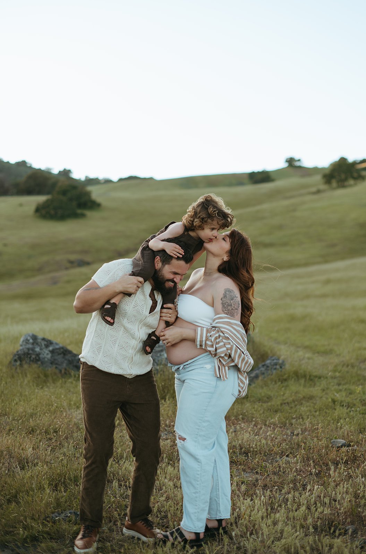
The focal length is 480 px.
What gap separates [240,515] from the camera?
14.7 ft

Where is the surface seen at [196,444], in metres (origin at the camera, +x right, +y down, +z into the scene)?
(0.11, 1.43, 4.08)

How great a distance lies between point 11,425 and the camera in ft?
20.7

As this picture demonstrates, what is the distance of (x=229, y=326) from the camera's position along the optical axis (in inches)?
159

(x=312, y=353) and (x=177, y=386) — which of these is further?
(x=312, y=353)

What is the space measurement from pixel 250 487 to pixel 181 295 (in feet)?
7.71

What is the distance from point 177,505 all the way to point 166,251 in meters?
2.57

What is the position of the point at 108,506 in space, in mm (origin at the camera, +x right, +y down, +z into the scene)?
(-732, 2248, 4668)

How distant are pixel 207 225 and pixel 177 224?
12.7 inches

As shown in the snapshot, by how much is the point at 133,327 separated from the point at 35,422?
3141mm

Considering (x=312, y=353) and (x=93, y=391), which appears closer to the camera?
(x=93, y=391)

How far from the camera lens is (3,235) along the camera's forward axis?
157ft

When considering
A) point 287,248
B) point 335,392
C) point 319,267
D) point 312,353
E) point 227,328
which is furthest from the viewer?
point 287,248

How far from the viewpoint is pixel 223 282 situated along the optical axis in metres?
4.20

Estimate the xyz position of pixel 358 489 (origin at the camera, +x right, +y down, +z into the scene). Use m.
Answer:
(1.79, 2.17, 4.87)

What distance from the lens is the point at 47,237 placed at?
48.4 meters

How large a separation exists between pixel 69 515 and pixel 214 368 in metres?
1.95

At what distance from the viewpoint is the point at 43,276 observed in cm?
3644

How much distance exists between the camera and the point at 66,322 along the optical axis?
17.4m

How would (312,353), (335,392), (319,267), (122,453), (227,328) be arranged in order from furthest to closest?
(319,267), (312,353), (335,392), (122,453), (227,328)

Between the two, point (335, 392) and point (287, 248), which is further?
point (287, 248)

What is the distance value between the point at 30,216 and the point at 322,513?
2309 inches

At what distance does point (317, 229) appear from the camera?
162 ft
